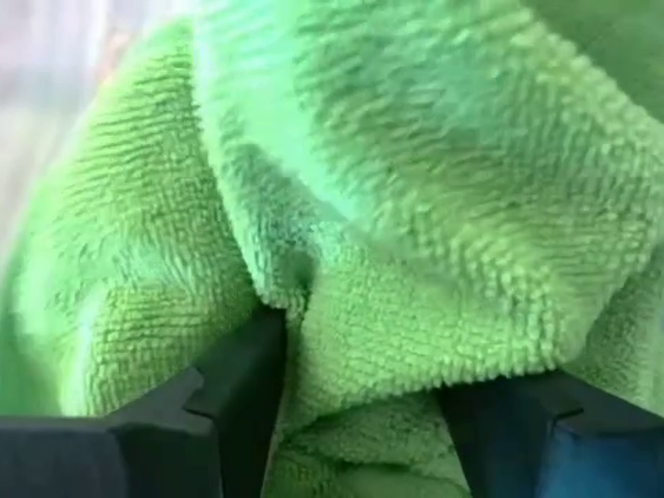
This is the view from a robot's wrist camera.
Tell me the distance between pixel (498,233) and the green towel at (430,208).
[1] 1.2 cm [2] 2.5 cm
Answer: 1
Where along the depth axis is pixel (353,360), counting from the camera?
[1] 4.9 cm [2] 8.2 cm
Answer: 2
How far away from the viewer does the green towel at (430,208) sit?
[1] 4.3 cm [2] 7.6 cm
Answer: 2
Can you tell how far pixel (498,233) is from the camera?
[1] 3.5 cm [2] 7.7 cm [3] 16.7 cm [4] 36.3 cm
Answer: 2
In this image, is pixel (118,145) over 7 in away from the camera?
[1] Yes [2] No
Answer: 2
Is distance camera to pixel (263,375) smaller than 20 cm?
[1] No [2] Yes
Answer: 2
